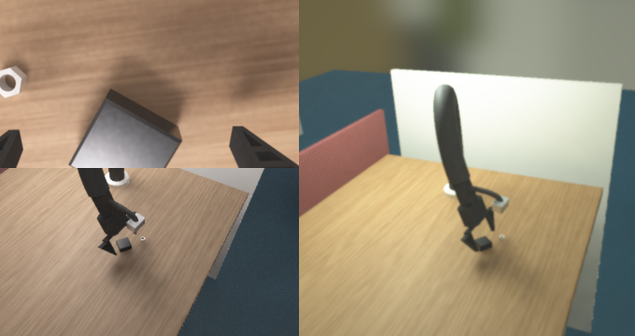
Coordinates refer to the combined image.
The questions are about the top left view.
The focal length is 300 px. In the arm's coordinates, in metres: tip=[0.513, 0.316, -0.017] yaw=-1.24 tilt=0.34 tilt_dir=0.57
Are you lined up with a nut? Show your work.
Nut: at (2, 84)
Where the gripper would land: (127, 135)
Error right in the image ≈ -0.062 m
Error up in the image ≈ 0.018 m
Image right, in the arm's axes = (cos(yaw), sin(yaw)) = (cos(-1.24), sin(-1.24)) = (0.325, -0.946)
Image up, in the arm's axes = (-sin(yaw), cos(yaw)) = (0.946, 0.325)
Move = error right × image right + error up × image up = -0.062 × (0.325, -0.946) + 0.018 × (0.946, 0.325) = (-0.003, 0.065) m
Goal = tip + move = (0.513, 0.316) + (-0.003, 0.065) = (0.510, 0.381) m
Distance to move = √((-0.003)² + 0.065²) = 0.065 m
Lined up (within 0.02 m)? 0.065 ≥ 0.02, so no
